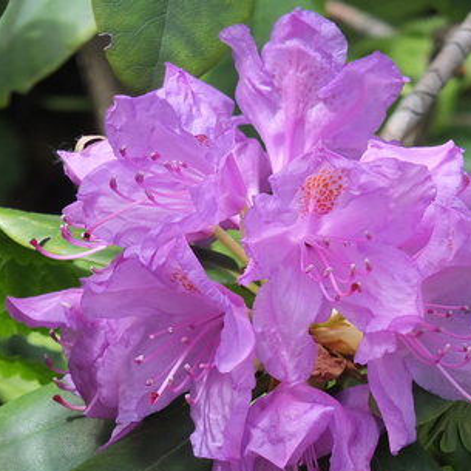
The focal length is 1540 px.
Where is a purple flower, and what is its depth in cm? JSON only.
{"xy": [331, 252], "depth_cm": 38.6}
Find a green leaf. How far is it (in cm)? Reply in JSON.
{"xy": [16, 448], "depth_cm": 41.7}
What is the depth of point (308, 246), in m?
0.39
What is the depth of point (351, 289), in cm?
37.3
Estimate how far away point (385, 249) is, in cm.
37.6
